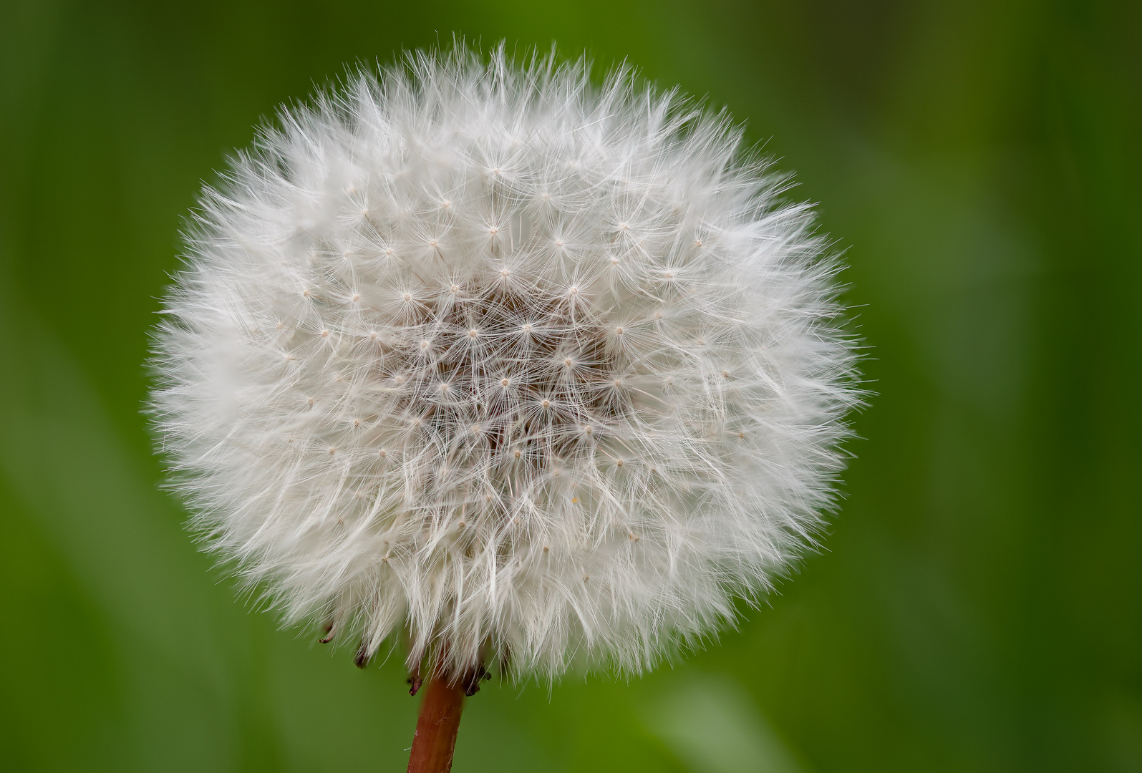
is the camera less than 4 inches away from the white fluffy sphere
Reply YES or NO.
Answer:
YES
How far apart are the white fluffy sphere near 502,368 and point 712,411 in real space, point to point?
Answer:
0.5 inches
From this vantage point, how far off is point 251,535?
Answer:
2.8 inches
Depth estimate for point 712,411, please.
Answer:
2.7 inches
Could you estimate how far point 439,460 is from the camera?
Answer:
2.6 inches
